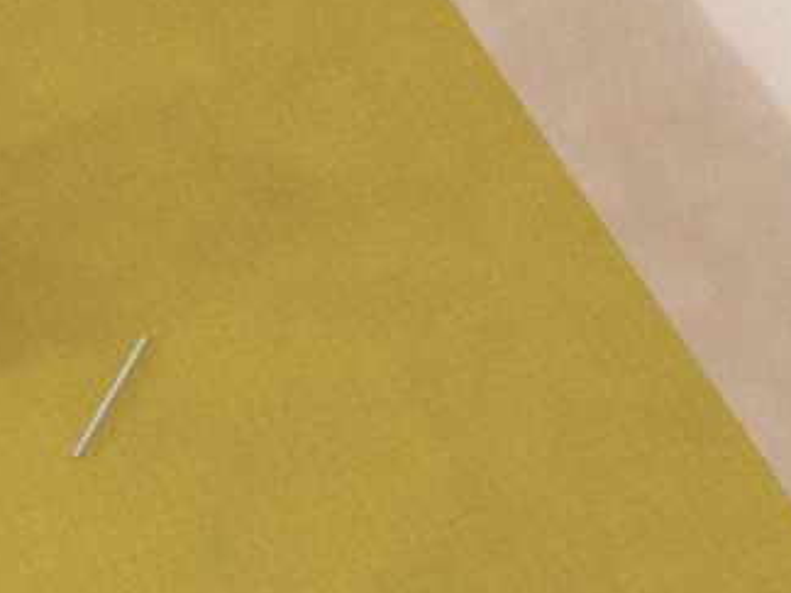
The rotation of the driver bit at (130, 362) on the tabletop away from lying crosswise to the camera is 67 deg.
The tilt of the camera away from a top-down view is 34 deg.
